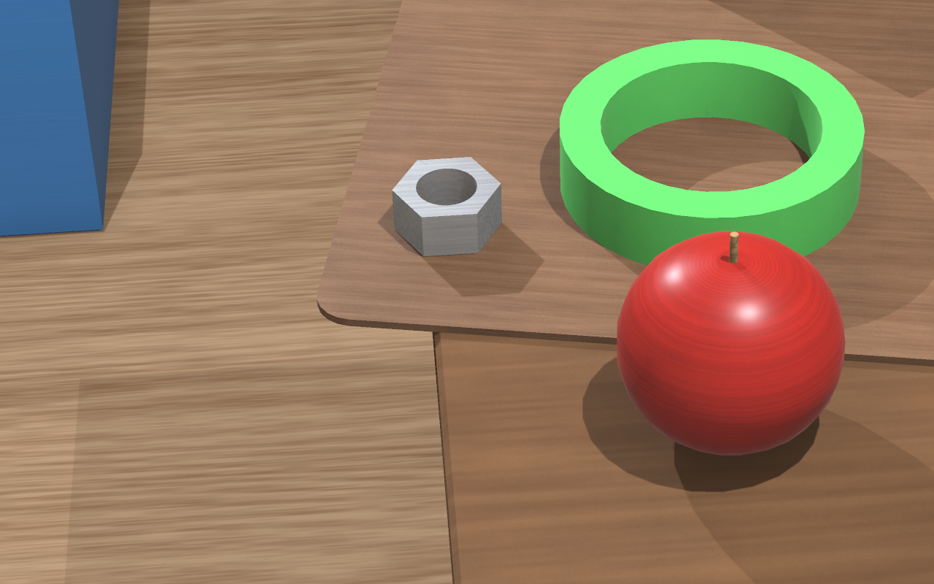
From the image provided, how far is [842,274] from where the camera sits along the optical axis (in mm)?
896

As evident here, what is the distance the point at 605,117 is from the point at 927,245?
0.12 m

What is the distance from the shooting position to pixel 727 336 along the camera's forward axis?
79.2 cm

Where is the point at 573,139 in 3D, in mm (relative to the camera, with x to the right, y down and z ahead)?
(36, -52, 919)

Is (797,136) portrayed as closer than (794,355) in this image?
No

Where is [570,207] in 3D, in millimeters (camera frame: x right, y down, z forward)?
(36, -29, 923)

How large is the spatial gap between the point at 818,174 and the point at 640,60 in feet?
0.29

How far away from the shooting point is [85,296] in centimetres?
222.9

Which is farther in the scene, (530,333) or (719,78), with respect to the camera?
(719,78)

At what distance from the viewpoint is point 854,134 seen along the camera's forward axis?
3.006 ft

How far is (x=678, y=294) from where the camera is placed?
0.80 meters

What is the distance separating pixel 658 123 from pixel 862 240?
0.314ft

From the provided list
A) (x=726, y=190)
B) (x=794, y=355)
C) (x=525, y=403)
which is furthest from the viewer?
(x=726, y=190)

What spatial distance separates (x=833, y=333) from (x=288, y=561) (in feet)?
3.98

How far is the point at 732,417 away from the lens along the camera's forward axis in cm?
79.9

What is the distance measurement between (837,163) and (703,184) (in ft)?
0.18

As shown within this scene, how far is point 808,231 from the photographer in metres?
0.90

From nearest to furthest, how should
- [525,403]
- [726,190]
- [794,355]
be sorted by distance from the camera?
1. [794,355]
2. [525,403]
3. [726,190]

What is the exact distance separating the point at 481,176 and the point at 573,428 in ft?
0.37

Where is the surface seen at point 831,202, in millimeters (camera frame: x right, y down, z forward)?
(122, -30, 900)

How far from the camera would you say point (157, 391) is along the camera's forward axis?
213.3 cm

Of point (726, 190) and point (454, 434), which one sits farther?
point (726, 190)

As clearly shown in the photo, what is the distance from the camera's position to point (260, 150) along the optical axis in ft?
7.81
